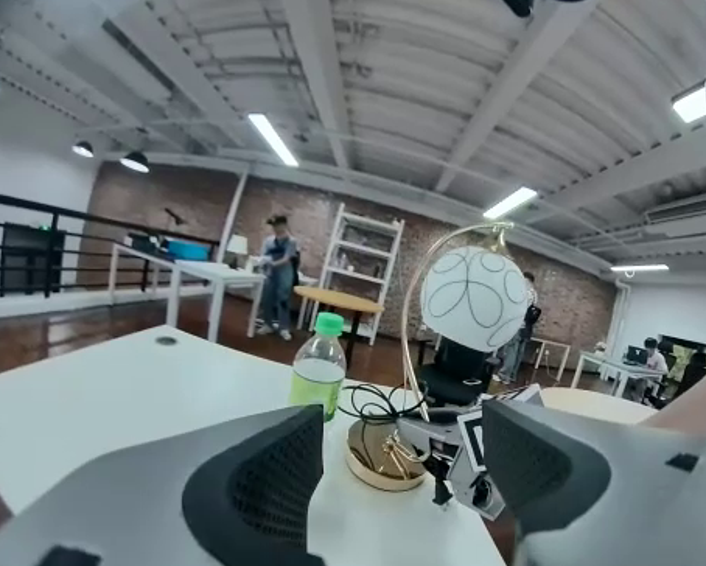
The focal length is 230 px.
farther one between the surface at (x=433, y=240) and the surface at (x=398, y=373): surface at (x=433, y=240)
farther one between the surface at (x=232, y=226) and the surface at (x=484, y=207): surface at (x=232, y=226)
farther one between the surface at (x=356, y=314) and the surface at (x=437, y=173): surface at (x=437, y=173)
